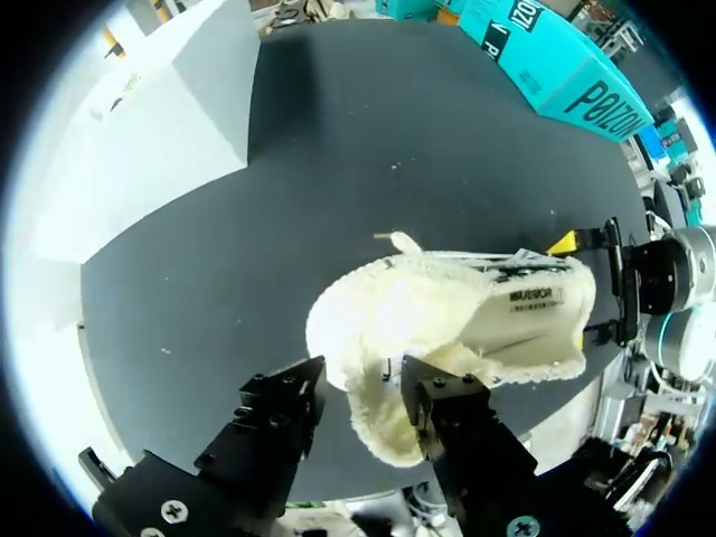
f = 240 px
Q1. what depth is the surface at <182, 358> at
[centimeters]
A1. 17.4

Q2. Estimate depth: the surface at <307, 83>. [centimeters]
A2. 20.9

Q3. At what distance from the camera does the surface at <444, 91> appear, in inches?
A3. 8.7

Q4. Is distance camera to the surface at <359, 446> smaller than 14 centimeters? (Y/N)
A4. N

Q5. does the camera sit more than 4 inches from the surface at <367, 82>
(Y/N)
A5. Y

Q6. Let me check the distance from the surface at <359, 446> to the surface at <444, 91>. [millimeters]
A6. 411

